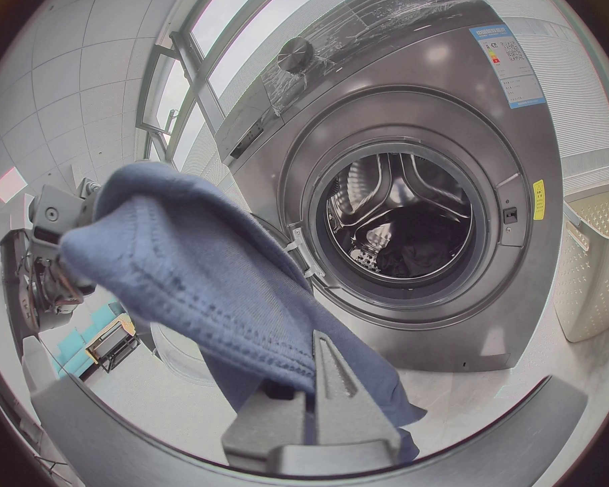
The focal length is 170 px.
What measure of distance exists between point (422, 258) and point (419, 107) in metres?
0.315

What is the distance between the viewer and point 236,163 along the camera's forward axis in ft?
1.219

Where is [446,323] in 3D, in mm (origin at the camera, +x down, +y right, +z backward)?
(165, 289, -274)

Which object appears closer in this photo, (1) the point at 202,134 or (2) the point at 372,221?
(2) the point at 372,221

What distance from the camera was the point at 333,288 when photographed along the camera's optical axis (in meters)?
0.422

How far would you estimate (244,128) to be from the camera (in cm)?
29.6

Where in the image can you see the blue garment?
(205,278)

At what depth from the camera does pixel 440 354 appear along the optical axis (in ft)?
1.044

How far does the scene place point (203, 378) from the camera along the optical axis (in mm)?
299

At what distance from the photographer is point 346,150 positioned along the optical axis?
9.41 inches

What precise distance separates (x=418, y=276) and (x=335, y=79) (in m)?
0.405

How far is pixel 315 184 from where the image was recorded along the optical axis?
296mm

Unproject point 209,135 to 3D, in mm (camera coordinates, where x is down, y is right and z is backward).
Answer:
(-1050, -929, -1395)

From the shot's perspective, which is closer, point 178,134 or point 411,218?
point 411,218

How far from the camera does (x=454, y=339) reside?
10.94 inches

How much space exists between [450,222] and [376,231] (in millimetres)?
245

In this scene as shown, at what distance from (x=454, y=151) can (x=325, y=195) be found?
217 mm
